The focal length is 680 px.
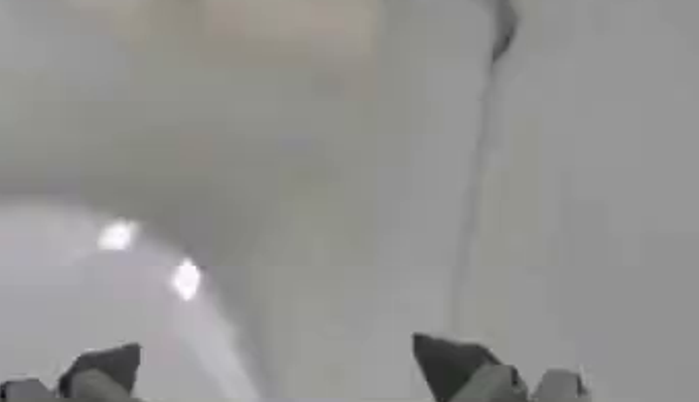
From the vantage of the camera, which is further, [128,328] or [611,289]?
[611,289]

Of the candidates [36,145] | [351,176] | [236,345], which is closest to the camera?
[36,145]

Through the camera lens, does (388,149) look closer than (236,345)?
No

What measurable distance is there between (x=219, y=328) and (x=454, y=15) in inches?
12.83

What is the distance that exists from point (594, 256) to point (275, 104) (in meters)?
0.261

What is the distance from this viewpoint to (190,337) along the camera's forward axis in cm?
42.5

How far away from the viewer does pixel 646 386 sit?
1.752 ft

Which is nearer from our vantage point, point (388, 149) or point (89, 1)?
point (89, 1)

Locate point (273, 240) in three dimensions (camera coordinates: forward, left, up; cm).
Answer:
(47.9, 5.6, -2.8)

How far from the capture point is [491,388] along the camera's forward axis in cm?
15.2

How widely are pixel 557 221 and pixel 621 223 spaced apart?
0.173 ft

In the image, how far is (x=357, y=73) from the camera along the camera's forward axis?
52.2 centimetres

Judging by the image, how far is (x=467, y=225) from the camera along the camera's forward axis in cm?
57.3

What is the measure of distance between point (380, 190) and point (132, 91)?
20.4cm

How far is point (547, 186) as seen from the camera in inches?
20.75

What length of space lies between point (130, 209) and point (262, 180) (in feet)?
0.320

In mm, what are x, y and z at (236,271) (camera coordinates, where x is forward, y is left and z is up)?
(463, 80, -49)

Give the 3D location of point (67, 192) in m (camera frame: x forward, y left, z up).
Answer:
(0.402, 0.178, 0.005)

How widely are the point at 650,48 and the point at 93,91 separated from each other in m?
0.429

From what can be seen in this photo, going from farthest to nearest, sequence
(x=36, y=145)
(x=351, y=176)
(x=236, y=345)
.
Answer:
1. (x=351, y=176)
2. (x=236, y=345)
3. (x=36, y=145)

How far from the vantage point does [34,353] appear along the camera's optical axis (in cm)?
38.3

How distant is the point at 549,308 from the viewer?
51.4cm

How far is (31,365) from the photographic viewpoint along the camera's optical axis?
38.3 cm
